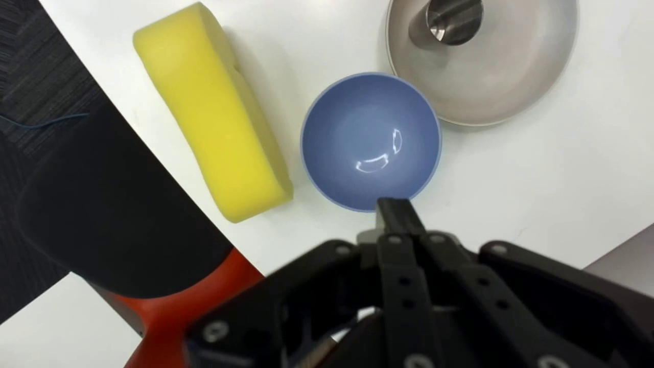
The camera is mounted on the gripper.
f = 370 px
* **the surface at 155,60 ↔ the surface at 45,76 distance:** 109 centimeters
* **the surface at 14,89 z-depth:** 116 centimeters
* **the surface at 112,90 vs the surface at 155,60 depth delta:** 12 centimeters
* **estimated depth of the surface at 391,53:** 45 centimeters
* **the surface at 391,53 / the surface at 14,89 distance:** 127 centimeters
